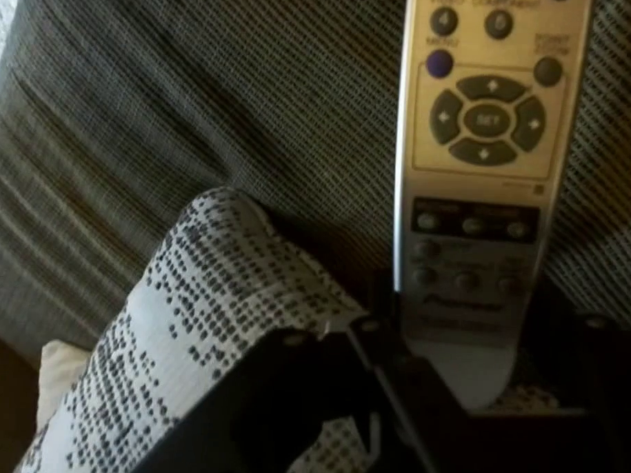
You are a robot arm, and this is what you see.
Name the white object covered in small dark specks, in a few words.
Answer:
A patterned cushion
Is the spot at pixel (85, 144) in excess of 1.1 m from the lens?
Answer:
no
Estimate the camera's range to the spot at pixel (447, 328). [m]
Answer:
approximately 0.139 m
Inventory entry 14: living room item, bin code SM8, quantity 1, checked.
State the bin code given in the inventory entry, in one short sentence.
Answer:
The bin code is SM8.
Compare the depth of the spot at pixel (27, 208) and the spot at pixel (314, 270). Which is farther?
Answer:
the spot at pixel (27, 208)
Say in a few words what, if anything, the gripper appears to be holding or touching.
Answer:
Apparently the remote's lower end
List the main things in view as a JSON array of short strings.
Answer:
["remote control", "patterned cushion", "woven grey-brown upholstery", "black gripper"]
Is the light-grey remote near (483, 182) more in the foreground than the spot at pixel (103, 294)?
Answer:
yes
